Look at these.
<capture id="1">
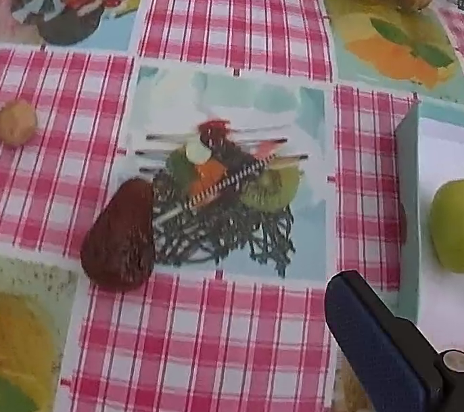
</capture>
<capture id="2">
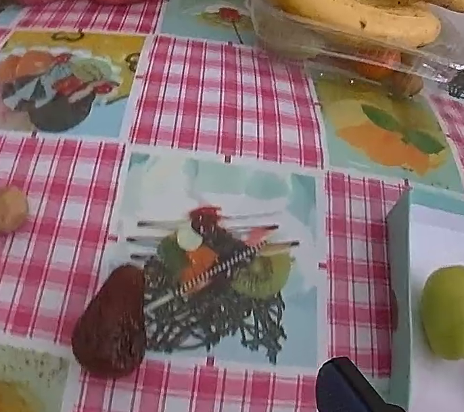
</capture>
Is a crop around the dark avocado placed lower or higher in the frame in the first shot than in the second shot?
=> higher
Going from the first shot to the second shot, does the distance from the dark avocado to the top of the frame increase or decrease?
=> increase
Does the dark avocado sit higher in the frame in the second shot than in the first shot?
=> no
